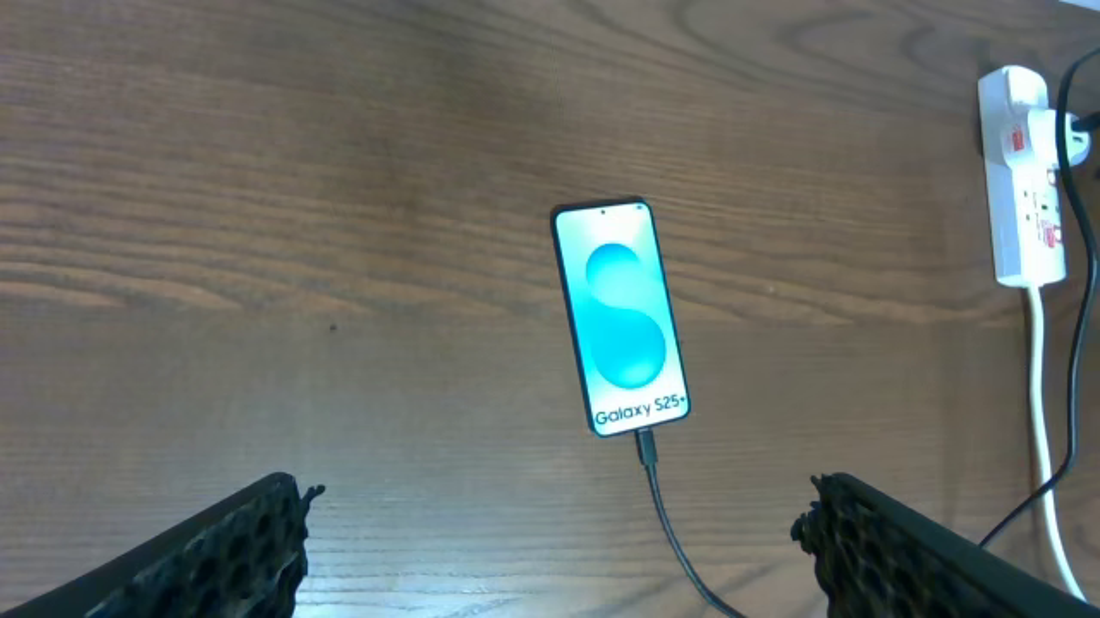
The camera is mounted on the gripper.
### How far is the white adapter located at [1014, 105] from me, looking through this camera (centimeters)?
50.3 centimeters

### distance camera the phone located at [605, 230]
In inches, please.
15.4 inches

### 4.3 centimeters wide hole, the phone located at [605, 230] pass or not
no

